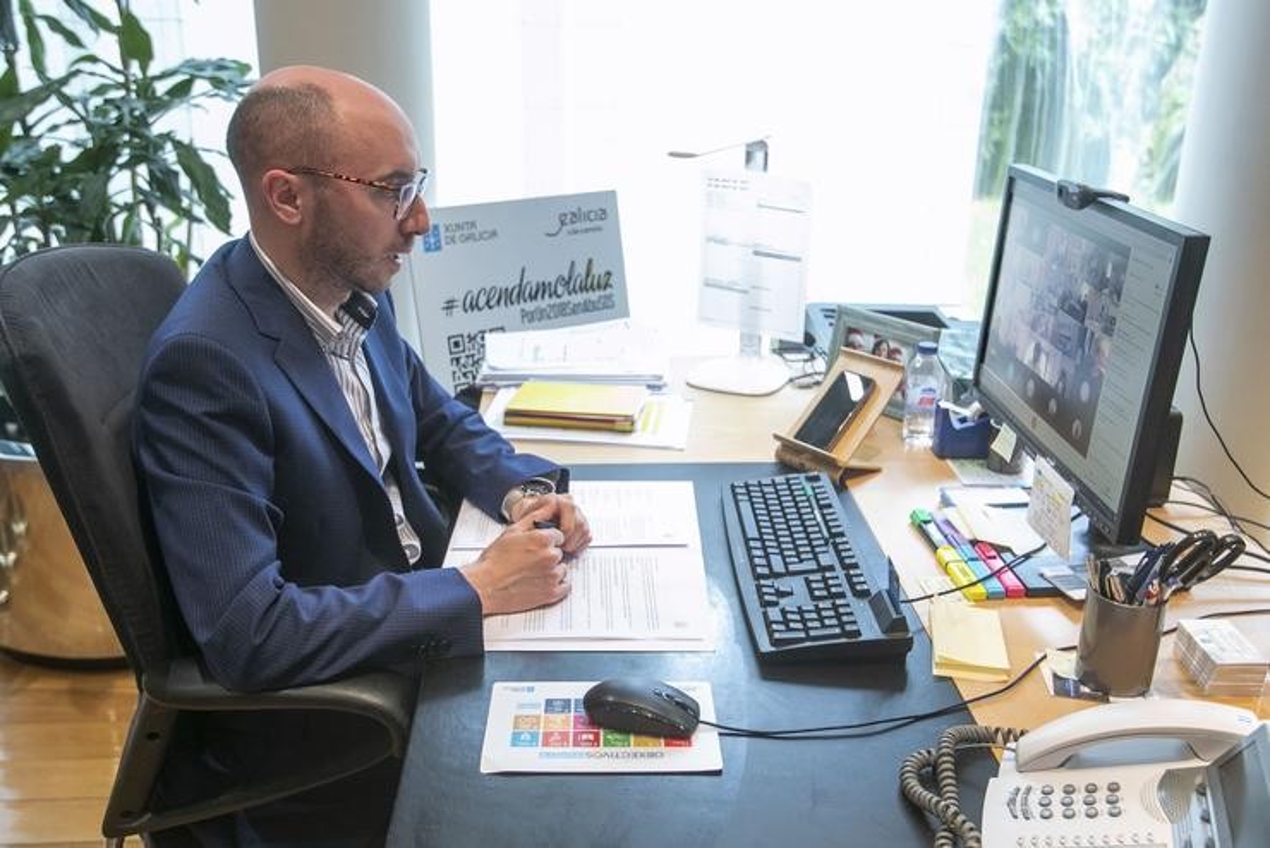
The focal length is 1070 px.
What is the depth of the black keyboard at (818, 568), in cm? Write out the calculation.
Edges: (732, 570), (896, 570)
Actual span across the line of sight ≈ 20.2 cm
Span in the image = 896 - 732 = 164 px
Distance = focal length × actual span / span in the image = 1070 × 20.2 / 164 = 131.8 cm
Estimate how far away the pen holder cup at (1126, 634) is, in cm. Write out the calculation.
Edges: (1127, 604), (1107, 696)
Actual span across the line of sight ≈ 9.8 cm
Span in the image = √((1127 - 1107)² + (696 - 604)²) = 94 px
Distance = focal length × actual span / span in the image = 1070 × 9.8 / 94 = 111.6 cm
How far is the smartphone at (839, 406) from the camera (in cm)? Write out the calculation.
Edges: (861, 374), (809, 447)
Actual span across the line of sight ≈ 14.3 cm
Span in the image = √((861 - 809)² + (447 - 374)²) = 90 px
Distance = focal length × actual span / span in the image = 1070 × 14.3 / 90 = 170.0 cm
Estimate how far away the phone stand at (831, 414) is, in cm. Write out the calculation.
Edges: (869, 354), (834, 480)
Actual span across the line of sight ≈ 20.7 cm
Span in the image = √((869 - 834)² + (480 - 354)²) = 131 px
Distance = focal length × actual span / span in the image = 1070 × 20.7 / 131 = 169.1 cm
